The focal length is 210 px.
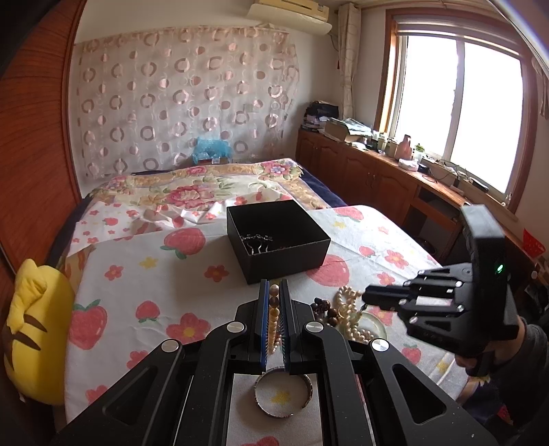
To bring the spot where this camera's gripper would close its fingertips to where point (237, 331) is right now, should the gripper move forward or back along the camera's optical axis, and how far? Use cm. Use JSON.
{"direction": "back", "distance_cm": 5.5}

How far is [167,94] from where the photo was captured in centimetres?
142.7

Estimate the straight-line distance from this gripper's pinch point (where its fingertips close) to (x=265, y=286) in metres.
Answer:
0.020

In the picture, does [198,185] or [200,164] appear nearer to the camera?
[198,185]

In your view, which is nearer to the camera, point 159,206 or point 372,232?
point 372,232

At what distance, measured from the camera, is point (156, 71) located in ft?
4.066

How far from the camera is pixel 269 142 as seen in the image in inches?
83.80

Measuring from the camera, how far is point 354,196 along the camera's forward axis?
5.502 ft

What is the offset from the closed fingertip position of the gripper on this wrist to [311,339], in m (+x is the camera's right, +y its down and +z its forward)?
(0.015, 0.006, -0.057)

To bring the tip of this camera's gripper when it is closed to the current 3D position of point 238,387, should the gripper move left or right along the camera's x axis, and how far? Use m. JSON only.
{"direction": "left", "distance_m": 0.037}

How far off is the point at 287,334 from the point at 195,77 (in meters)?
2.140

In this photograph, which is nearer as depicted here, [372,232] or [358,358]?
[358,358]

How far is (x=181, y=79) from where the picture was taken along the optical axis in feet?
4.609

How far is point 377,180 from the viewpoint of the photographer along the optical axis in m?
1.434

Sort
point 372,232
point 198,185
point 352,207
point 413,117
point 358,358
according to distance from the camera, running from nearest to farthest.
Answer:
point 358,358 → point 372,232 → point 352,207 → point 198,185 → point 413,117

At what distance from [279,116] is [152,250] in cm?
210.8

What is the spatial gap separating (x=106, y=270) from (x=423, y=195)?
5.130 ft

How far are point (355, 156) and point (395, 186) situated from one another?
0.455 metres

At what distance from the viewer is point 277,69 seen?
1664mm

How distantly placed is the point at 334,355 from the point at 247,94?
2.210m

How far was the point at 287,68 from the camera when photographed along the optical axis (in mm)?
1693

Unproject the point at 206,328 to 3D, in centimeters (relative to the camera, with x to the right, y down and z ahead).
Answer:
(-8.1, 11.4, 22.7)

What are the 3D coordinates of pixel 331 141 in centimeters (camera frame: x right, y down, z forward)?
(53.2, -86.2, 179.3)

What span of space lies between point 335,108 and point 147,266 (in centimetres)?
232.0

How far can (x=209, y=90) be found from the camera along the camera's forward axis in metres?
1.592

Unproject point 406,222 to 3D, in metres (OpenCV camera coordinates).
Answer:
(0.950, -0.079, 1.303)

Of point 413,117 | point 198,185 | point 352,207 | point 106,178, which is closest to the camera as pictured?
point 352,207
